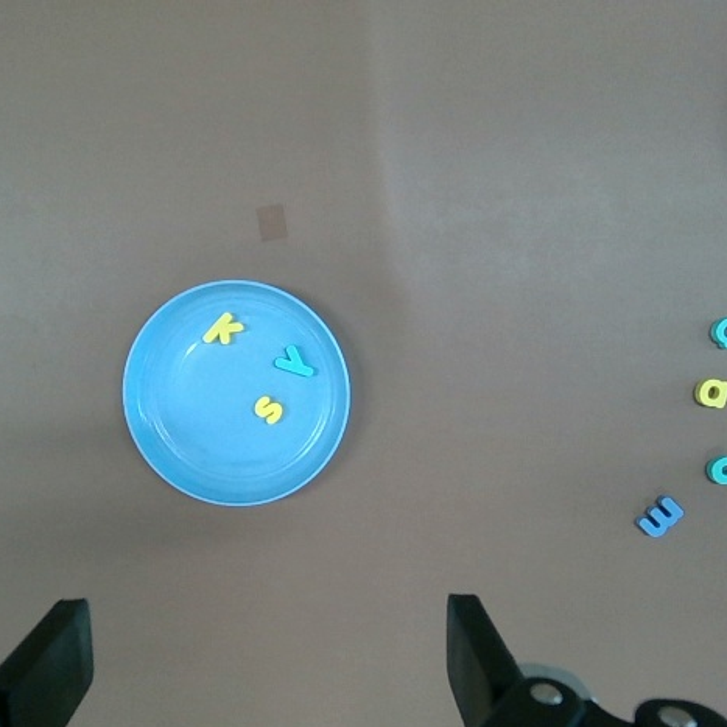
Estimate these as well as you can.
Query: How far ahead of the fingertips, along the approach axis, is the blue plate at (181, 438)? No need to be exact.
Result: 15 inches
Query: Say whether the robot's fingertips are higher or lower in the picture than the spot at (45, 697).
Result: higher
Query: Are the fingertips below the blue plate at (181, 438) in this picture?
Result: yes
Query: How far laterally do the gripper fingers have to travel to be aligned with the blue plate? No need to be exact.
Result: 4 inches left
